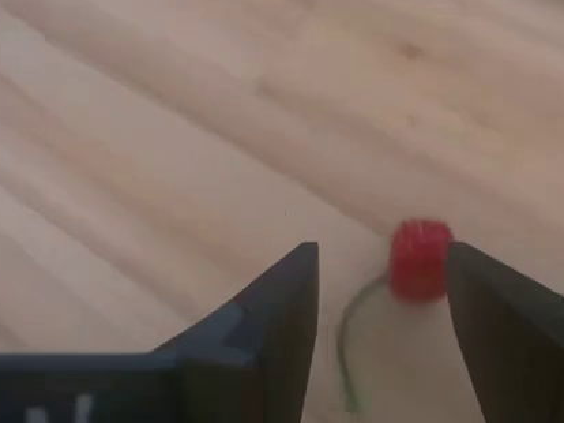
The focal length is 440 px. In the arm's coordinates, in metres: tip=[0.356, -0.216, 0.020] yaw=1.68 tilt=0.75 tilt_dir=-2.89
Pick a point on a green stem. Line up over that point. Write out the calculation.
Green stem: at (343, 341)
Where the gripper would land: (392, 272)
Offset right in the image ~ -0.016 m
Offset up in the image ~ -0.019 m
Image right, in the arm's axes = (cos(yaw), sin(yaw)) = (cos(1.68), sin(1.68)) = (-0.109, 0.994)
Image up, in the arm's axes = (-sin(yaw), cos(yaw)) = (-0.994, -0.109)
Move = offset right * image right + offset up * image up = -0.016 * (-0.109, 0.994) + (-0.019) * (-0.994, -0.109) = (0.021, -0.014) m
New position = tip + move = (0.356, -0.216) + (0.021, -0.014) = (0.377, -0.230) m
Distance to move = sqrt(0.021**2 + (-0.014)**2) = 0.025 m
Lined up to begin with (within 0.02 m)? 0.025 >= 0.02, so no
